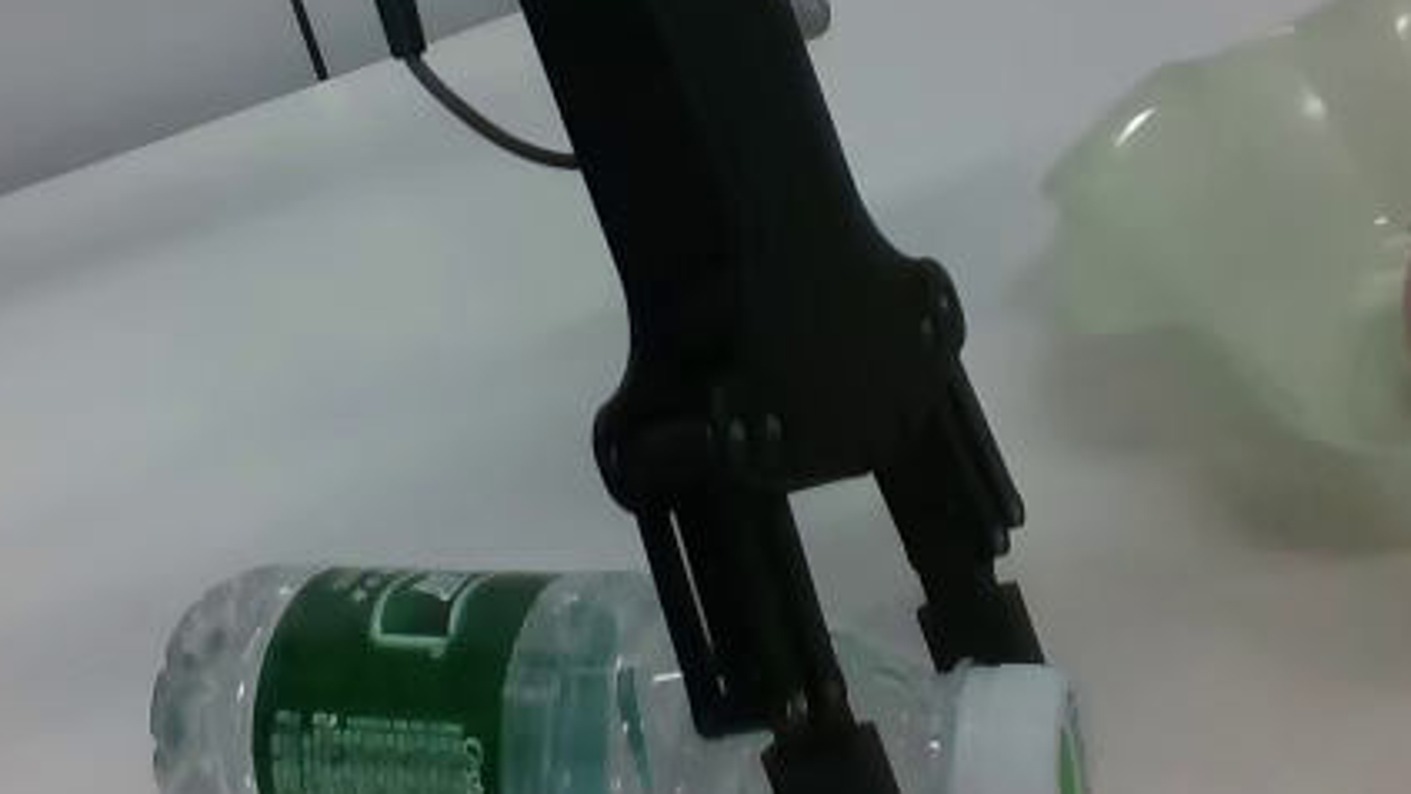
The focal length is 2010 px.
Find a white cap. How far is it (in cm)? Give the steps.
Pixel: (1032, 755)
Endpoints: (948, 767), (1084, 764)
Size in the image = sqrt((1084 - 948)**2 + (767 - 764)**2) = 136 px
True size ~ 2.4 cm
Distance from the camera = focal length * true size / size in the image = 2010 * 2.4 / 136 = 35.5 cm
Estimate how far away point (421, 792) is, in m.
0.36
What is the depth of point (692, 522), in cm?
30.4
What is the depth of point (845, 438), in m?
0.31
